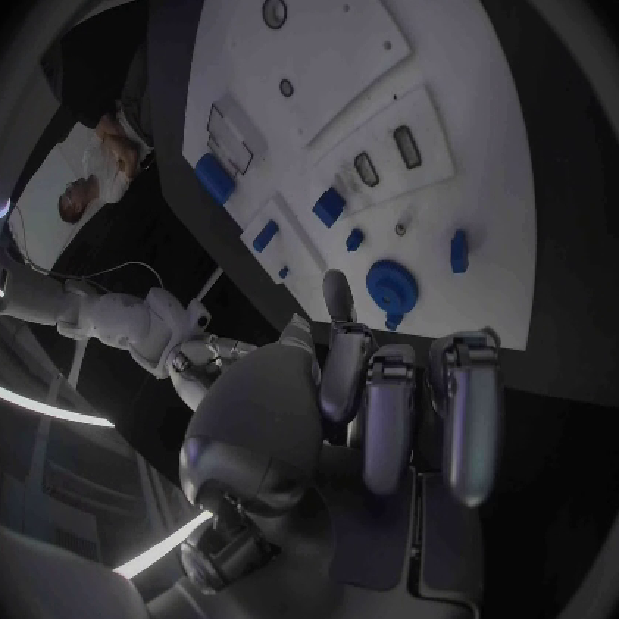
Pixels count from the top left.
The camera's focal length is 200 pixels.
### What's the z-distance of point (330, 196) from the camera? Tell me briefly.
16.5 cm from the camera.

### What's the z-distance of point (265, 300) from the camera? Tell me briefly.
54.2 cm from the camera.

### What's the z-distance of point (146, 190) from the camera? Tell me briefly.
100.8 cm from the camera.

